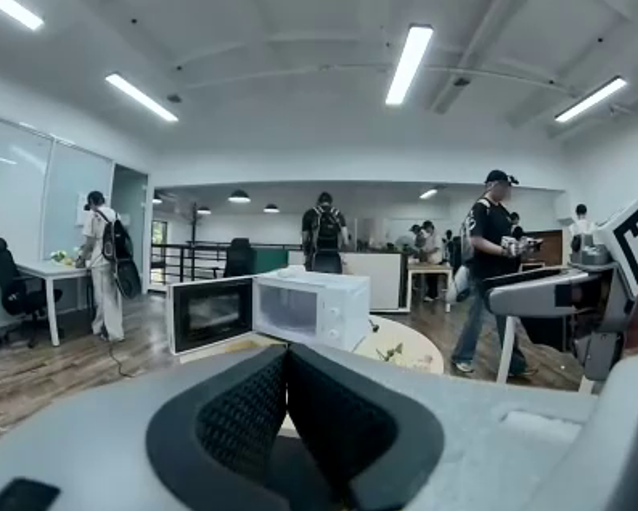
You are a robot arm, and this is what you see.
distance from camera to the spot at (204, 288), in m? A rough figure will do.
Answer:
0.83 m
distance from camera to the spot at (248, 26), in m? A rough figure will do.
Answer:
2.20 m
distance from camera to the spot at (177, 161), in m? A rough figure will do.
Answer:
4.01 m
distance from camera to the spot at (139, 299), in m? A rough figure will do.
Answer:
3.77 m
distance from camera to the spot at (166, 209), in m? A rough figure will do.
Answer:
5.25 m
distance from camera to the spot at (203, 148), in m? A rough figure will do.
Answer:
3.96 m
